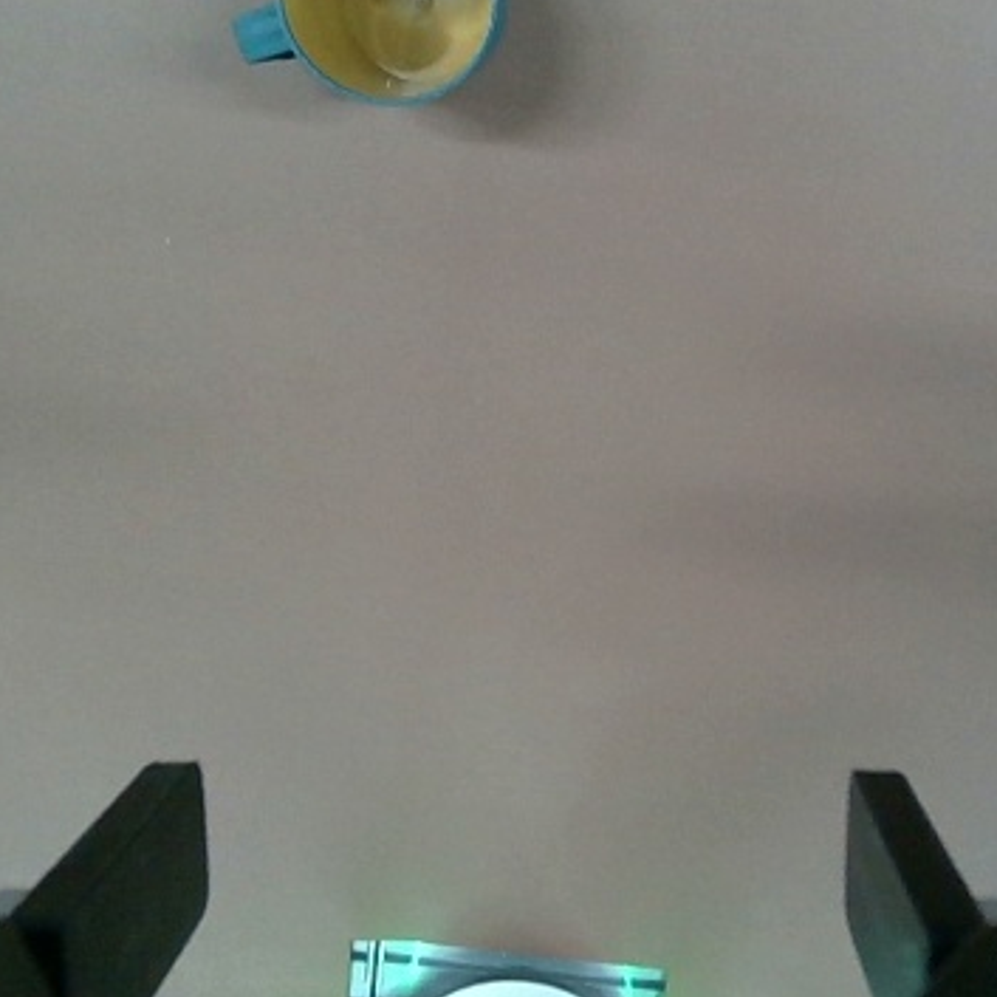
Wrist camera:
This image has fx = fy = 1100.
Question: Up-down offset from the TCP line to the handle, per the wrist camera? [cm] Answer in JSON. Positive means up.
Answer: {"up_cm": 17.3}

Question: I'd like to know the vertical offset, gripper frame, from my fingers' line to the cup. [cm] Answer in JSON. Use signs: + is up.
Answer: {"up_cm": 20.0}

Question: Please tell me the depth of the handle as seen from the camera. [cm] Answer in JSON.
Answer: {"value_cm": 43.6}

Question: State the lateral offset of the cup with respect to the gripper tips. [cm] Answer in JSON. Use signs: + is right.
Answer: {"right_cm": -8.6}

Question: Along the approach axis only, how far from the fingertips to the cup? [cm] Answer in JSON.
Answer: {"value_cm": 36.4}

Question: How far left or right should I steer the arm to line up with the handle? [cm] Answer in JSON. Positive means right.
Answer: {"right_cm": -12.7}

